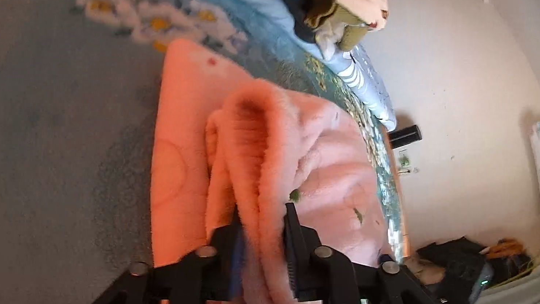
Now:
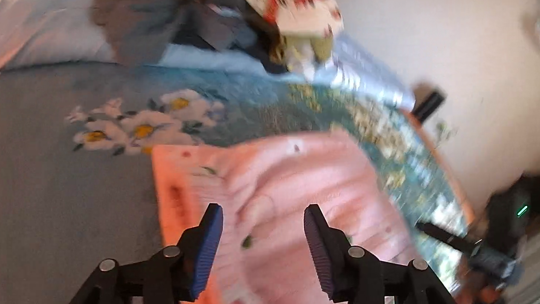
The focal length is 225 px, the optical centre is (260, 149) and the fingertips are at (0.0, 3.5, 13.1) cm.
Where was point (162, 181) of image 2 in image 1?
[175, 83]
